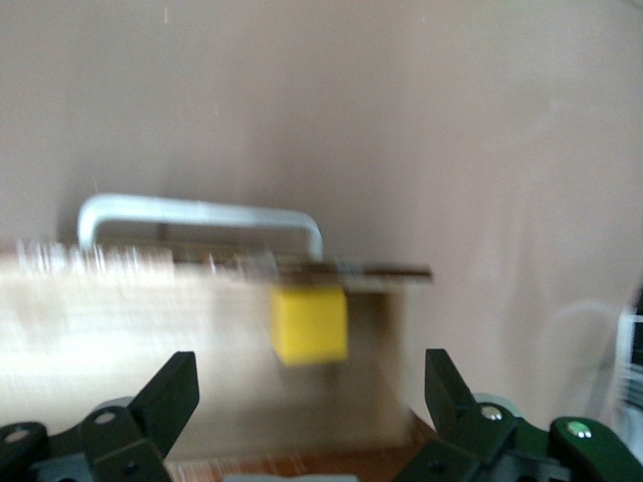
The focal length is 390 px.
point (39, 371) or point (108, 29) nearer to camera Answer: point (39, 371)
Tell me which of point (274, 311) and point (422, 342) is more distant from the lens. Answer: point (422, 342)
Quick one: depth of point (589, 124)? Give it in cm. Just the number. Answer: 59.3
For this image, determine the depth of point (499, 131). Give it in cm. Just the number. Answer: 54.3
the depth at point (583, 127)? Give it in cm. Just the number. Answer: 58.9
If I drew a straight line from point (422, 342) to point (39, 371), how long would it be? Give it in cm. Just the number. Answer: 41.1
